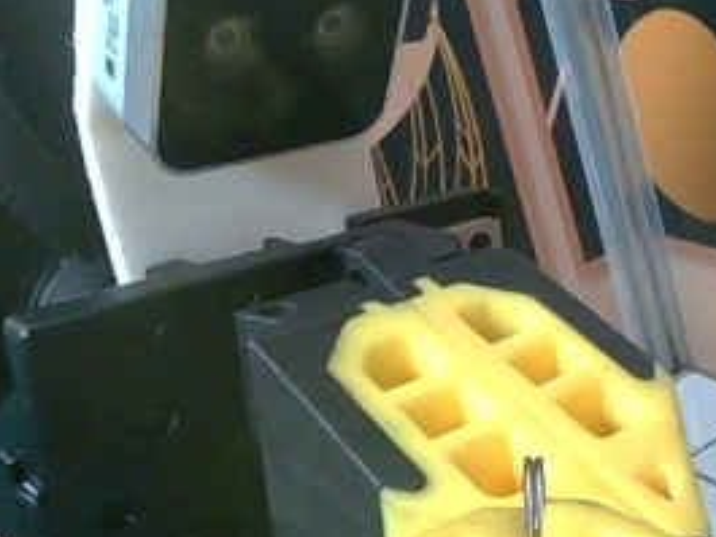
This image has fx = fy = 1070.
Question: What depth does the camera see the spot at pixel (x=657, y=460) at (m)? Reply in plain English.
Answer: 0.140 m.

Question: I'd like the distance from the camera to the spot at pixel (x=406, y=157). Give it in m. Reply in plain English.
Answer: Around 0.848 m.

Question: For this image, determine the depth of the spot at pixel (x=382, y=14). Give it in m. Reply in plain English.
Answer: It's about 0.164 m away.

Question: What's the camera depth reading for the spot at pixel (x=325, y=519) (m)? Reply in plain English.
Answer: 0.146 m or so.

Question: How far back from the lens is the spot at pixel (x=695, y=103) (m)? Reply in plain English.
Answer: 0.800 m or so.

